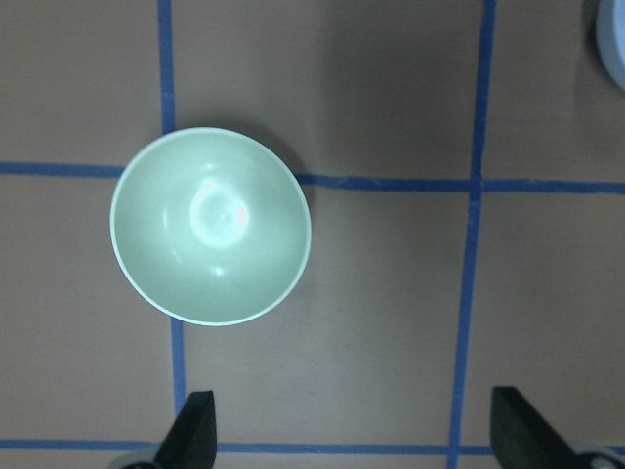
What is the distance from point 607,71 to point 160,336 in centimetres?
41.2

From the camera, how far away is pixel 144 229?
0.328 meters

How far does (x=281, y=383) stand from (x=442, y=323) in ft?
0.483

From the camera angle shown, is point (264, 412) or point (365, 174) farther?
point (264, 412)

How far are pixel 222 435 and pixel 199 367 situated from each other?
67mm

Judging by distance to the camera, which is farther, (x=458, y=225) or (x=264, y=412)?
(x=264, y=412)

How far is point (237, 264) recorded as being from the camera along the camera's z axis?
35.5 cm

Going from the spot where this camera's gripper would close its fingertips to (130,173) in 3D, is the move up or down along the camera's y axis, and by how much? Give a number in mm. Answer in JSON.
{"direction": "up", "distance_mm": 98}

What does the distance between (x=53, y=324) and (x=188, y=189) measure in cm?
16.6

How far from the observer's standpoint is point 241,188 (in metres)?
0.348

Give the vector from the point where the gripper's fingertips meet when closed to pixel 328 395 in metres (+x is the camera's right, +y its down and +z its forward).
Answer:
(-0.001, 0.081, 0.234)

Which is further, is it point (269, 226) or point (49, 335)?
point (49, 335)

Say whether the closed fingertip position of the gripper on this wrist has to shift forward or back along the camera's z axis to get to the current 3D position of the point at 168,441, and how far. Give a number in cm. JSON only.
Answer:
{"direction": "back", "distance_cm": 4.5}

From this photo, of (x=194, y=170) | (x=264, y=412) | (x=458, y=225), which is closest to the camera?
(x=194, y=170)

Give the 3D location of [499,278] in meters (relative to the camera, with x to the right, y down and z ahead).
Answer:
(0.154, 0.036, 0.378)

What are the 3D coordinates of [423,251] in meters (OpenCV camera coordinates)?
(0.089, 0.012, 0.371)

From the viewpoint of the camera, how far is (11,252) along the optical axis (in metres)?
0.361

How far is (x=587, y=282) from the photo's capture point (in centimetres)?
38.1

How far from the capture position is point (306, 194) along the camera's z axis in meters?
0.359

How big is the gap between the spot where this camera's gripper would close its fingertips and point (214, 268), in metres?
0.216

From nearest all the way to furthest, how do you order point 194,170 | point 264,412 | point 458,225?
point 194,170 < point 458,225 < point 264,412

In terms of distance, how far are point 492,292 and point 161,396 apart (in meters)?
0.296

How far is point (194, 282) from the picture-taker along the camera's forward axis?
1.124 feet

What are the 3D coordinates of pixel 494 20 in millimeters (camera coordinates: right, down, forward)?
(134, -161, 336)

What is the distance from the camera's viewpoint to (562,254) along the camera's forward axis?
0.375 metres

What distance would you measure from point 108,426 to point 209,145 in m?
0.266

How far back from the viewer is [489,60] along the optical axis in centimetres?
34.2
